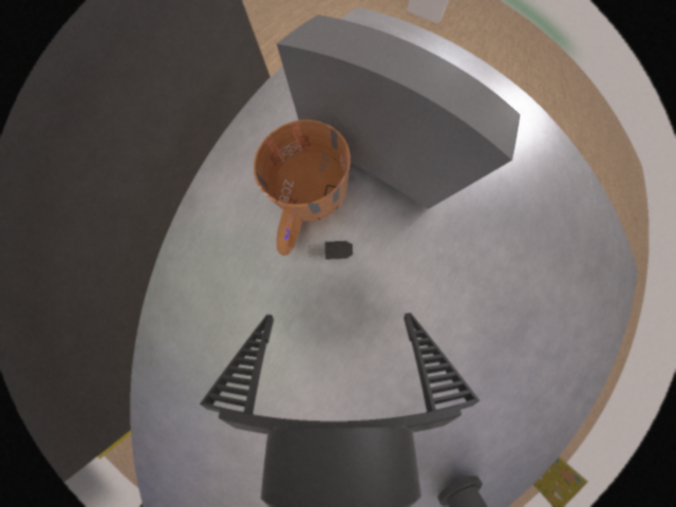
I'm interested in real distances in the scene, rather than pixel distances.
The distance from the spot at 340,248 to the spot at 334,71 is 15 cm.
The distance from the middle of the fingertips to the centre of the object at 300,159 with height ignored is 12 cm.
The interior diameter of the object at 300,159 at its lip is 7 cm.
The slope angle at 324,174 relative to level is 0 deg.
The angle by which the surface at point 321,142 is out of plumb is 0 deg.
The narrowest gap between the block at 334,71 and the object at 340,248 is 7 cm.
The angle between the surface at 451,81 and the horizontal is 0 deg.
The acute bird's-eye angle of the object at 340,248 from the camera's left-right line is 3 deg.
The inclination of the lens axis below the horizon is 88 deg.
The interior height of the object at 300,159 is 6 cm.
